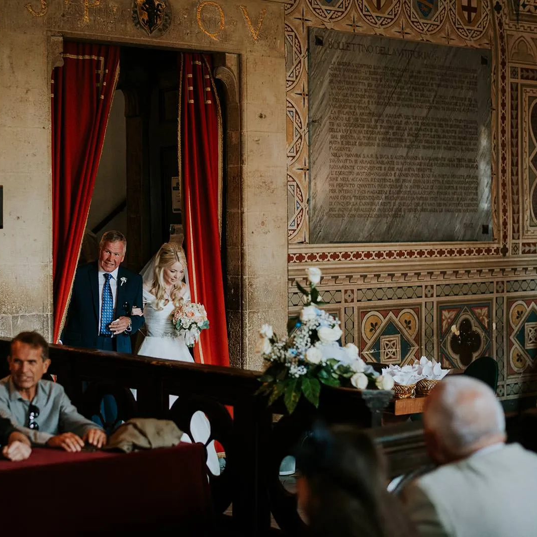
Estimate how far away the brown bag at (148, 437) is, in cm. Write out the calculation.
Edges: (106, 443), (183, 433)
Real span ≈ 32.3 cm
Apparent span = √((183 − 106)² + (443 − 433)²) = 78 px
Focal length ≈ 900 px
Distance from the camera = focal length × real span ÷ apparent span = 900 × 32.3 ÷ 78 = 372.7 cm
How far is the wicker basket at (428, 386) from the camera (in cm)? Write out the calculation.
Edges: (416, 382), (438, 382)
Real span ≈ 13.3 cm
Apparent span = 438 − 416 = 22 px
Distance from the camera = focal length × real span ÷ apparent span = 900 × 13.3 ÷ 22 = 544.1 cm
